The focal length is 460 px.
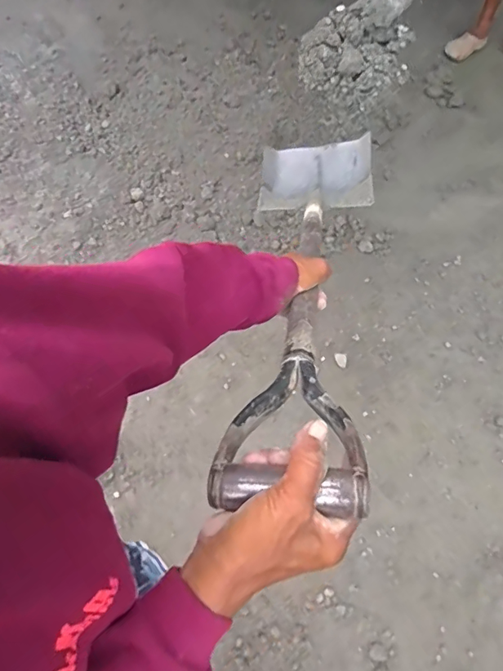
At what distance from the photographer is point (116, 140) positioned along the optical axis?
200.3cm

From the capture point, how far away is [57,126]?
208.2 cm

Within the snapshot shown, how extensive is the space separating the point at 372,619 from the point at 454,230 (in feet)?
4.803

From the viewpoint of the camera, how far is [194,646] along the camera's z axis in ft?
0.920

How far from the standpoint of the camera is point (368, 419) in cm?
147.4

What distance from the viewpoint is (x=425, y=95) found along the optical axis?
2.246 m

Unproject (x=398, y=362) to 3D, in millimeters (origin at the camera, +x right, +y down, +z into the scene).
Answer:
(504, 94, 1578)

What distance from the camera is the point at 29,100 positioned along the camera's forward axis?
2.172 metres

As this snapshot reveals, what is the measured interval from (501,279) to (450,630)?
1.240m

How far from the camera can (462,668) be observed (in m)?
1.151

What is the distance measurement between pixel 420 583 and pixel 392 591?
8.3cm

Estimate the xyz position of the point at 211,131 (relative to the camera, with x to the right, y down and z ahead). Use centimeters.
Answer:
(-15.5, -79.6, 180.3)

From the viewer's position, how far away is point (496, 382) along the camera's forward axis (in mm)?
1573

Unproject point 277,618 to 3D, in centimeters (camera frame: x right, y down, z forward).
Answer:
(6.6, 73.0, 119.1)

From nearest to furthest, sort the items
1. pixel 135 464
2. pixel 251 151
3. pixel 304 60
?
pixel 304 60 < pixel 135 464 < pixel 251 151

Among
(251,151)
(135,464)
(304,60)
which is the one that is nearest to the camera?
(304,60)

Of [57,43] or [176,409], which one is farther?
[57,43]

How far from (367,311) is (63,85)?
1835mm

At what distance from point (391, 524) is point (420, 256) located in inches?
39.89

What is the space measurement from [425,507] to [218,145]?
147.8 cm

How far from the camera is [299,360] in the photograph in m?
0.445

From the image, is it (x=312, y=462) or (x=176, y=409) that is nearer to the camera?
(x=312, y=462)

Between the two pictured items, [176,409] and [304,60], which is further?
[176,409]
